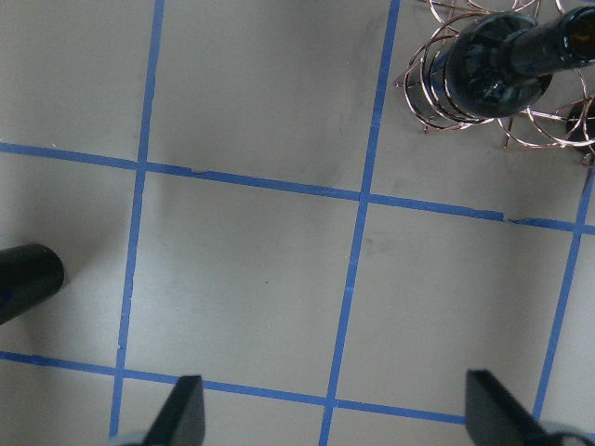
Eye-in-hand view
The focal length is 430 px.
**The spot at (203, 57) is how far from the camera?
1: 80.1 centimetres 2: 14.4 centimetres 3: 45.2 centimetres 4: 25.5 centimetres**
3: 45.2 centimetres

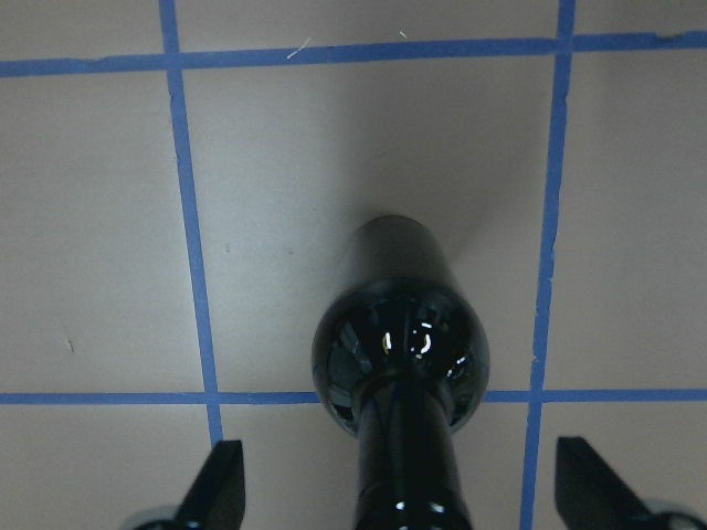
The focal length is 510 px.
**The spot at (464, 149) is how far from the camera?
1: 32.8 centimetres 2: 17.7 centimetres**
1: 32.8 centimetres

